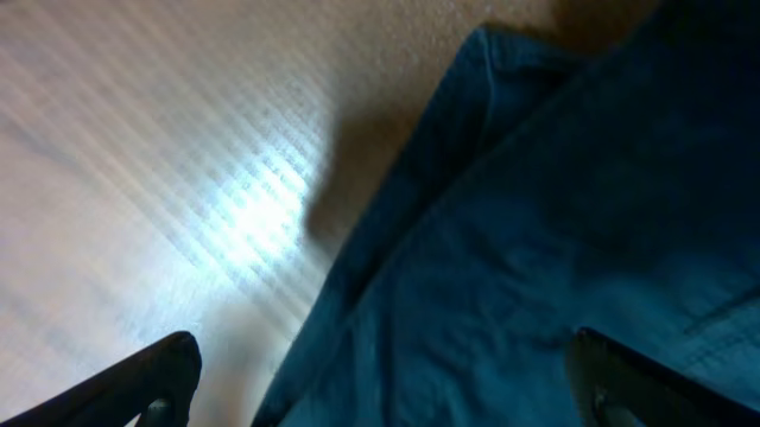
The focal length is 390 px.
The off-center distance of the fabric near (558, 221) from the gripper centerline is 6 cm to the right.
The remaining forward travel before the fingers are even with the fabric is 5 cm.
